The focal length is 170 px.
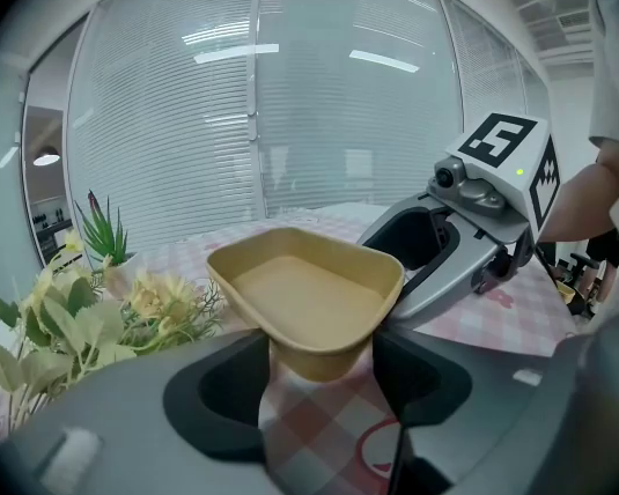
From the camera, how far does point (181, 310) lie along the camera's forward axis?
0.324ft

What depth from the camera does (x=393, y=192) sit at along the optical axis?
2.468 ft

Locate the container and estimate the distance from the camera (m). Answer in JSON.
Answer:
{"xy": [308, 295], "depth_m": 0.158}

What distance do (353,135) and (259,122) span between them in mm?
379

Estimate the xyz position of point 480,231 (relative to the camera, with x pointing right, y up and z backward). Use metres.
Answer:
(0.121, 0.011, -0.090)

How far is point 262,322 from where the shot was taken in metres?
0.089

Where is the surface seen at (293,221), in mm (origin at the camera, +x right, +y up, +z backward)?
(-43, 69, -457)

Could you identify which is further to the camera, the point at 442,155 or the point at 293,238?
the point at 442,155

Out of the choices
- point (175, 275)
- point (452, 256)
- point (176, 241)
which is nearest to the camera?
point (452, 256)

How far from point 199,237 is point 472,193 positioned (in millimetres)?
481

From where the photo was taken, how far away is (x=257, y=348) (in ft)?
0.259

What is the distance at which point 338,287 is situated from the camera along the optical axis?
162mm

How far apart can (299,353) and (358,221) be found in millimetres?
386

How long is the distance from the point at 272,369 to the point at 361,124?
82.5 cm

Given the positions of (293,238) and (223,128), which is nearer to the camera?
(293,238)

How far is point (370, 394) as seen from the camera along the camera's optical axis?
0.271ft

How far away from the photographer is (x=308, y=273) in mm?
184

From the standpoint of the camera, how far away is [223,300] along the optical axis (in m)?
0.174
